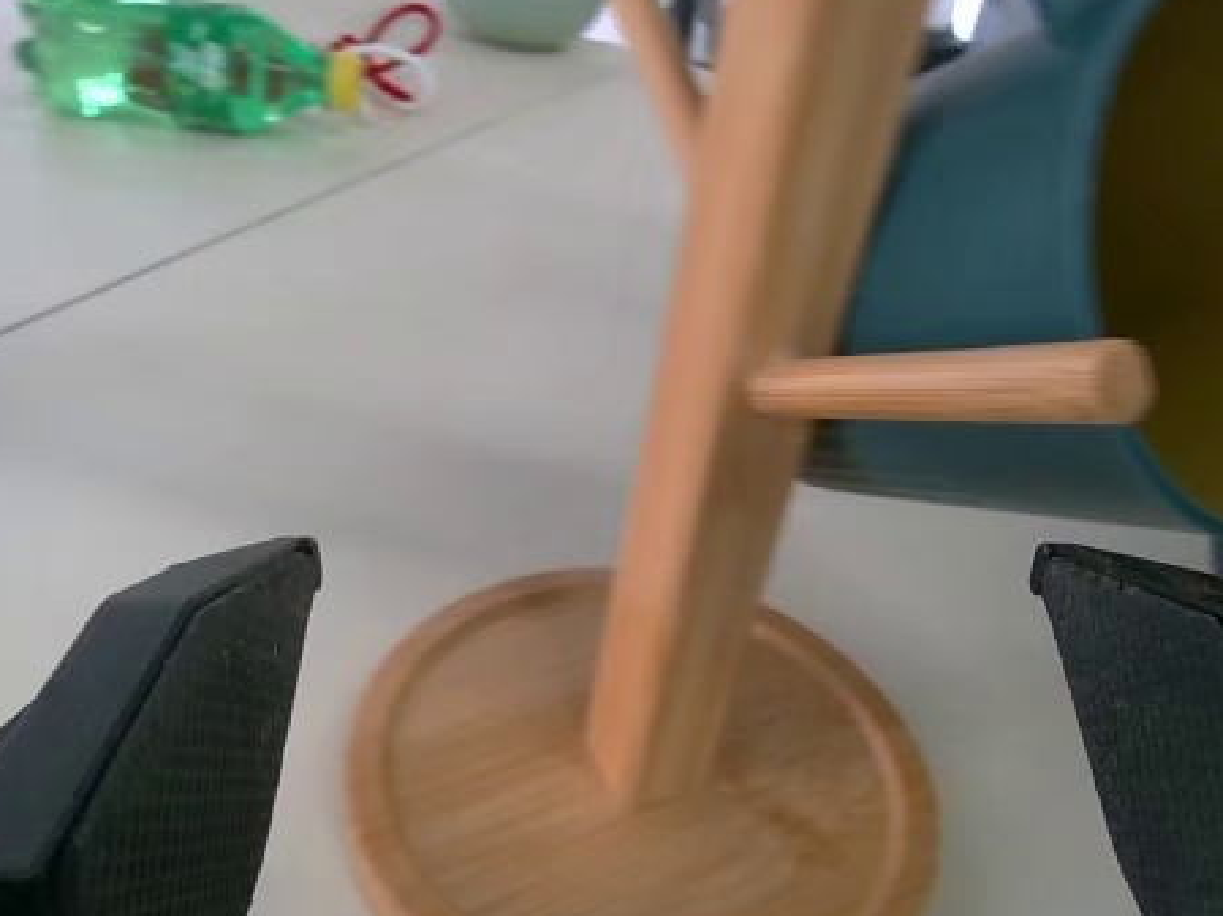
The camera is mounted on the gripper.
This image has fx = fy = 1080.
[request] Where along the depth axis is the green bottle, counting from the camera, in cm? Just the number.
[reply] 48.9
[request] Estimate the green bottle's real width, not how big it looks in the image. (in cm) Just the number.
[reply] 5.6
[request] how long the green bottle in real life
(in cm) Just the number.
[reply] 15.2
